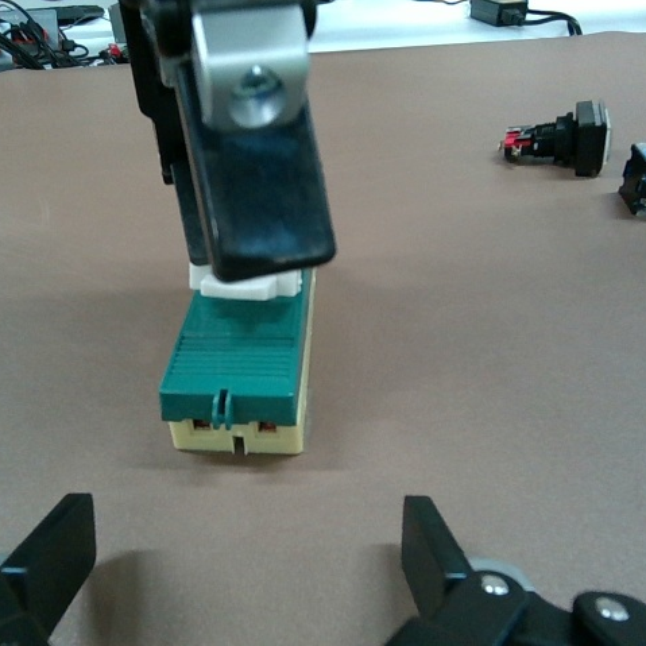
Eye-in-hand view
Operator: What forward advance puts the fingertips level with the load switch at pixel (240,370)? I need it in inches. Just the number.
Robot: 0.4
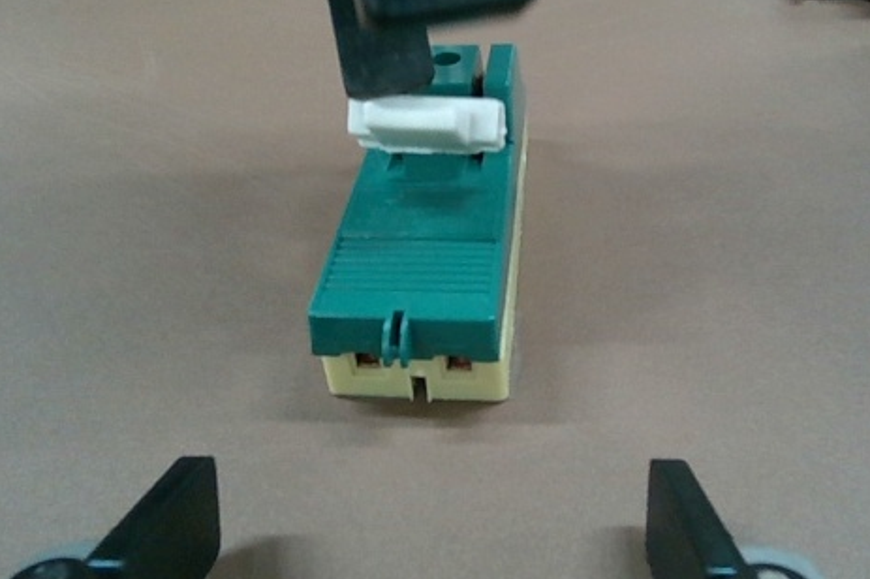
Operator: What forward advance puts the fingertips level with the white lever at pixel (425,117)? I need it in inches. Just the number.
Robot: 1.0
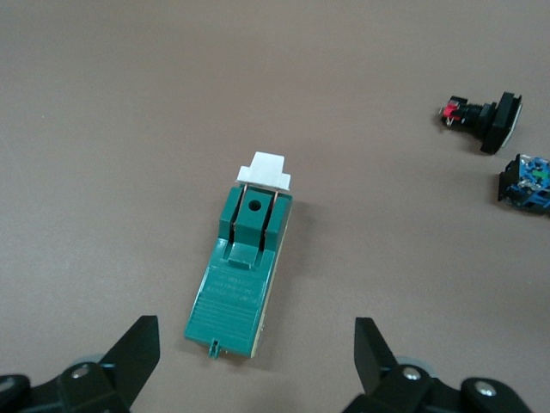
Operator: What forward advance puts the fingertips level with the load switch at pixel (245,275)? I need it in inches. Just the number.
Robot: 2.3
